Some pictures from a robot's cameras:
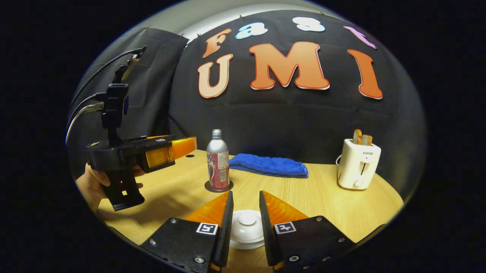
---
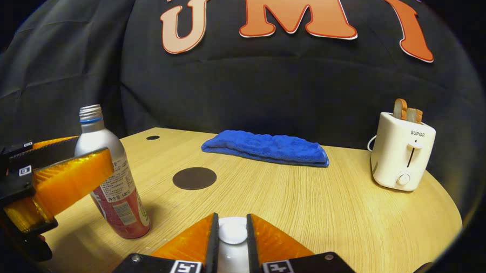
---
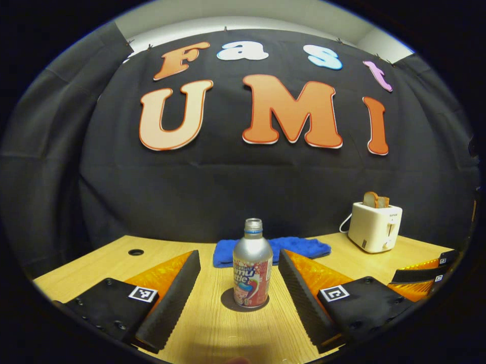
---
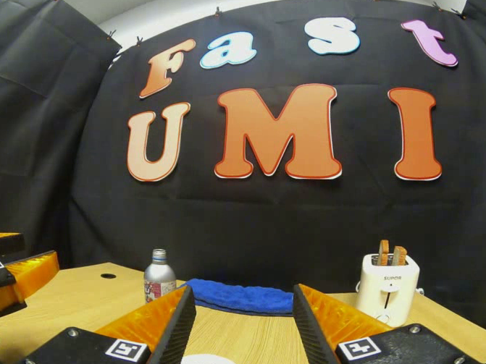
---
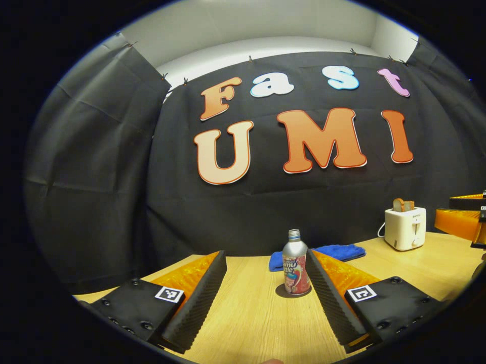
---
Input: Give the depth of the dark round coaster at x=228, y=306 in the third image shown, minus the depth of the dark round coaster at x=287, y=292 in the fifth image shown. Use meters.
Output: -0.089
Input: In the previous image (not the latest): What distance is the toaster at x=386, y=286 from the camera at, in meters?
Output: 0.321
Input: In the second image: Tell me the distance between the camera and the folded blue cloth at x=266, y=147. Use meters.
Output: 0.463
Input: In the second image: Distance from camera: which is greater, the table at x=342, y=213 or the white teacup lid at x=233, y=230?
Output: table
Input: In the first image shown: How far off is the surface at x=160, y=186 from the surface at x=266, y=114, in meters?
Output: 0.563
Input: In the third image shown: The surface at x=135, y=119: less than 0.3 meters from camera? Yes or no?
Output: no
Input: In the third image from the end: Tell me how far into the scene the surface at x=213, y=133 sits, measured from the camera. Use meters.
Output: 0.475
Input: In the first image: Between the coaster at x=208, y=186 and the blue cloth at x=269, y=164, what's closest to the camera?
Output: coaster
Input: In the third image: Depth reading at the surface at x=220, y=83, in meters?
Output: 0.477
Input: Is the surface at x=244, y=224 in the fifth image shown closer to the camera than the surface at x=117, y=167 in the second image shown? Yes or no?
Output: no
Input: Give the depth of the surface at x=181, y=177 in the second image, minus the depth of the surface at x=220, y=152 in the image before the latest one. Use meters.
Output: -0.364
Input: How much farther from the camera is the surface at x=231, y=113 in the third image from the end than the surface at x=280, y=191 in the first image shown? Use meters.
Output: 0.144
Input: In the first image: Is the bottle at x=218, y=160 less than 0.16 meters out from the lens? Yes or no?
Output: no
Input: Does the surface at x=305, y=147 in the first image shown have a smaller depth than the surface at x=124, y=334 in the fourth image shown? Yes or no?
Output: no
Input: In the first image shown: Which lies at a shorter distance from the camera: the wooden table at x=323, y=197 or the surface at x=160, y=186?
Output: wooden table at x=323, y=197
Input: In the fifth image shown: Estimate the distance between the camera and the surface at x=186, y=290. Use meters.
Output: 0.077
